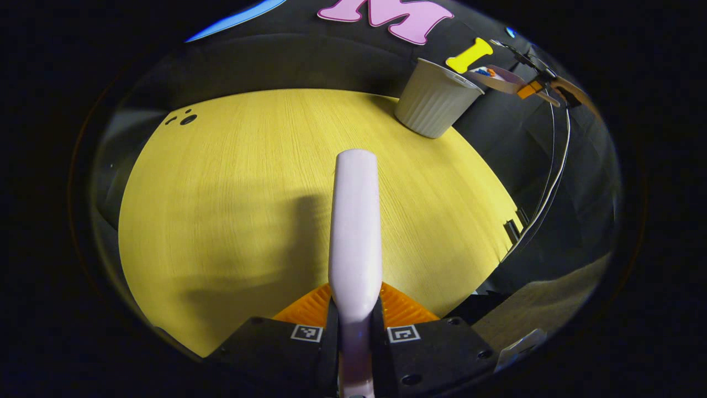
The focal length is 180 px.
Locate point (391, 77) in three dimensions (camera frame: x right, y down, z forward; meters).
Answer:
(0.122, -0.460, 0.421)

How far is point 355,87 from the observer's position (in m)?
0.45

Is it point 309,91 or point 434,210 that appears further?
point 309,91

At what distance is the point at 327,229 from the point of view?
0.745ft

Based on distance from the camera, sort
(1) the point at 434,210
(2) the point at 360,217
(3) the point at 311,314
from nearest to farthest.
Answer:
1. (3) the point at 311,314
2. (2) the point at 360,217
3. (1) the point at 434,210

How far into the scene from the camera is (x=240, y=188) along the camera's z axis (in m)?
0.22

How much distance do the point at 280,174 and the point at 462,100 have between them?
16.72 inches

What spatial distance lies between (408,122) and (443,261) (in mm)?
387

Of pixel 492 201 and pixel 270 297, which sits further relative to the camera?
pixel 492 201

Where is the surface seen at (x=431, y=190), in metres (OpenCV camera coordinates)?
(0.154, -0.028, 0.325)

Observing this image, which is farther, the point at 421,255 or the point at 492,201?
the point at 492,201

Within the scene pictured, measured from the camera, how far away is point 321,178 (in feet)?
0.87

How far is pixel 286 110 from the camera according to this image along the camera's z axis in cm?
33.3

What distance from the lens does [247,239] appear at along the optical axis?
0.19 meters

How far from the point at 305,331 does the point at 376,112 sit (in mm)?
524

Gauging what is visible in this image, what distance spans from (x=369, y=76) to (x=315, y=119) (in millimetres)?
278

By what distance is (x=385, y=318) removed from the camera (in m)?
0.08

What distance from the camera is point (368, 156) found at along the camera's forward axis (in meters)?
0.15

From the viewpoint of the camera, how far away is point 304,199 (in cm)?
23.9

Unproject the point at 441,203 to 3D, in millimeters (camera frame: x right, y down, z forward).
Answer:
(170, 0, 315)

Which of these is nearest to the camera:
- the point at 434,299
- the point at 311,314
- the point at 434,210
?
the point at 311,314

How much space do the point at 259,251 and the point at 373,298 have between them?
0.15 m

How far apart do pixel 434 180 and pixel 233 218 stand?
0.37 metres
